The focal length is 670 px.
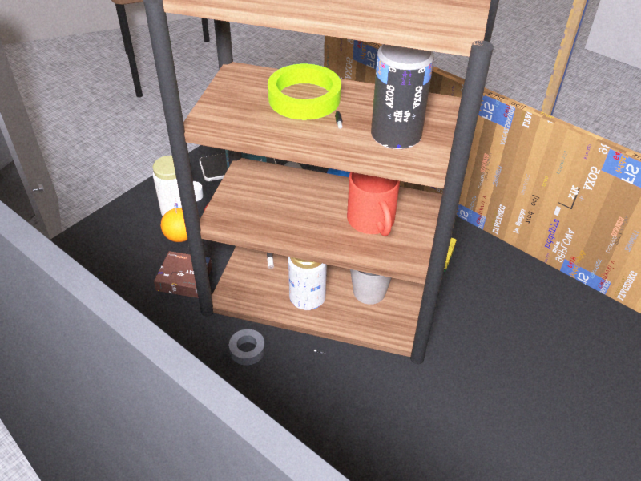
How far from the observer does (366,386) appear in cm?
103.2

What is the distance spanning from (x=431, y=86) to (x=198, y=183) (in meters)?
0.572

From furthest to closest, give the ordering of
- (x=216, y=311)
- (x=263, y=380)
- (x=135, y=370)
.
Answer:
(x=216, y=311), (x=263, y=380), (x=135, y=370)

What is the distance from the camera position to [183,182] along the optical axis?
908 millimetres

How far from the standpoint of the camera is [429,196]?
105.2cm

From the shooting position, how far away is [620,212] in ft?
4.455

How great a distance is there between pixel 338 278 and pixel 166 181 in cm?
35.8

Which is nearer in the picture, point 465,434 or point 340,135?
point 340,135

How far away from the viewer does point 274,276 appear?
1.168 m

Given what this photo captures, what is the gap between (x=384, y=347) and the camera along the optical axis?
3.518 feet

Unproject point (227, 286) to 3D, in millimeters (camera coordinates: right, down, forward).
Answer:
(-161, 80, 1151)

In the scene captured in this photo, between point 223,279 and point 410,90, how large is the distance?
53.1 centimetres

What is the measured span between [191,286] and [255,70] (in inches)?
15.20

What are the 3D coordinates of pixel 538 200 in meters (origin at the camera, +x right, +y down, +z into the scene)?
(0.483, -0.088, 1.479)

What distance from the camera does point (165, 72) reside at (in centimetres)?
78.6

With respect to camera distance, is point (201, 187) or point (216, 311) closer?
point (216, 311)

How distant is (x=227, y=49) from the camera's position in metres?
0.960
